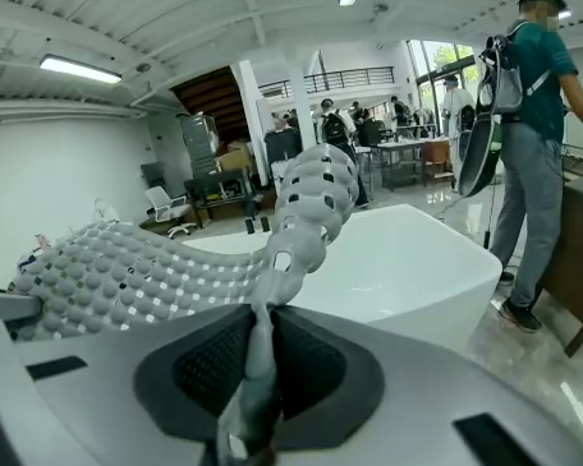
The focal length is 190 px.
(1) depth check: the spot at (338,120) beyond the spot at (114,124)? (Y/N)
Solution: N
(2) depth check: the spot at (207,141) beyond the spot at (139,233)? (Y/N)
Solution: Y
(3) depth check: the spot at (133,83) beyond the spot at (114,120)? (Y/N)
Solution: N
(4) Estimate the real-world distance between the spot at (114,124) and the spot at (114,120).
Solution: roughly 0.3 feet
